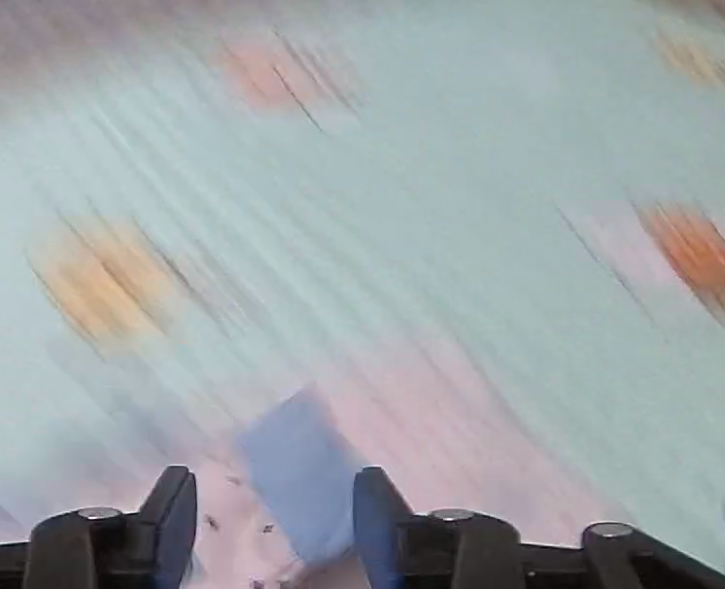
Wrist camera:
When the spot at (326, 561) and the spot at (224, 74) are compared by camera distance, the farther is the spot at (224, 74).
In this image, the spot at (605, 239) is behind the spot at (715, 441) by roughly 5.1 in.
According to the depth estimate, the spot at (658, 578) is 3.4 in from the camera.
